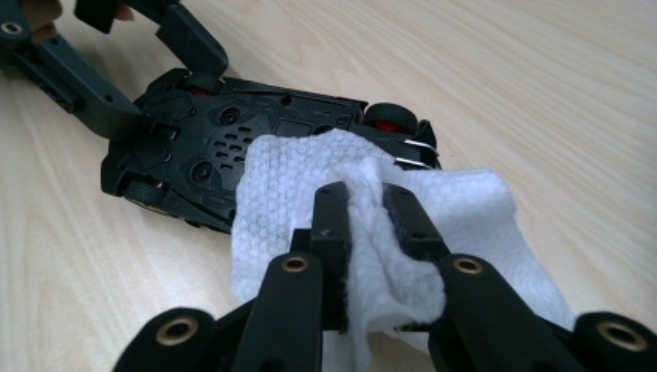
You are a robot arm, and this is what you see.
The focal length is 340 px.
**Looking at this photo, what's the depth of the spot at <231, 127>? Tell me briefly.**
The spot at <231, 127> sits about 14.7 cm away.

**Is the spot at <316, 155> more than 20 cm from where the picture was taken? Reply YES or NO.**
NO.

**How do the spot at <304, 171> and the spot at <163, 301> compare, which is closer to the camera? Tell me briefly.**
the spot at <304, 171>

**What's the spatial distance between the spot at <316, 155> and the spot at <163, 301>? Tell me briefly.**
approx 8.9 cm

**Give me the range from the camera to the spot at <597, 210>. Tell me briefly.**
Close to 15.5 cm.

